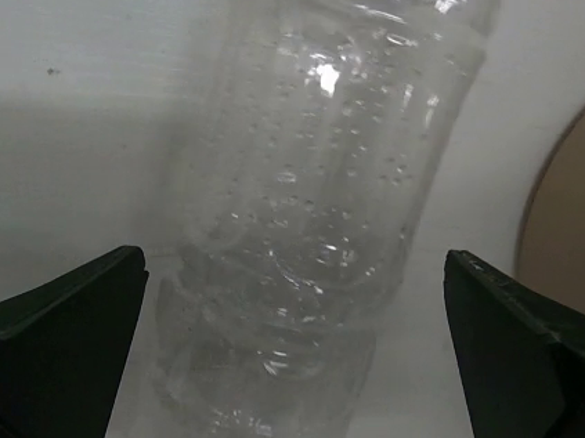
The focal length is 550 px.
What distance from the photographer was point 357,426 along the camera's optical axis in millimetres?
222

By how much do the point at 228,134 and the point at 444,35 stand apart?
78mm

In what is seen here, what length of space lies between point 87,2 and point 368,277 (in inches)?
4.86

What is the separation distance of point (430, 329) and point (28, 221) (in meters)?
0.149

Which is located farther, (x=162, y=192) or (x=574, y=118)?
(x=574, y=118)

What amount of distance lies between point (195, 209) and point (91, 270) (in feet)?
0.171

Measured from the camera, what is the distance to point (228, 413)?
195 mm

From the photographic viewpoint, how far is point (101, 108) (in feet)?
0.514

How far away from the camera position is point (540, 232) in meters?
0.197

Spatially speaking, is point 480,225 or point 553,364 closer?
point 553,364

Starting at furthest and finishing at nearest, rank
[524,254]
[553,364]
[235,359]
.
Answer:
1. [524,254]
2. [235,359]
3. [553,364]

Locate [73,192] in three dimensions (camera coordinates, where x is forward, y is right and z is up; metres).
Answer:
(0.163, -0.065, 0.008)

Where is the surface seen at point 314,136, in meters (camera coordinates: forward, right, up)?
(0.169, 0.007, 0.026)

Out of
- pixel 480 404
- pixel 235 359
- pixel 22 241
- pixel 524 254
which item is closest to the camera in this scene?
pixel 480 404

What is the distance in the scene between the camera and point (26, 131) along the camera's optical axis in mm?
154

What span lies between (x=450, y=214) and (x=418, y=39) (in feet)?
0.213

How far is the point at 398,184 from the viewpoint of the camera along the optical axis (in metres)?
0.185

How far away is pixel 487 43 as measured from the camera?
0.179 meters

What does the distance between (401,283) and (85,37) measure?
13.5 centimetres

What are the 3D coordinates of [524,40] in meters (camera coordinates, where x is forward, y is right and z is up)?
(0.183, 0.081, 0.062)

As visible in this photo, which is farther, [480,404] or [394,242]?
[394,242]

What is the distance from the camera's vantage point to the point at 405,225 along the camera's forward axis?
193 mm

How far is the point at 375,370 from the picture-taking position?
0.214m
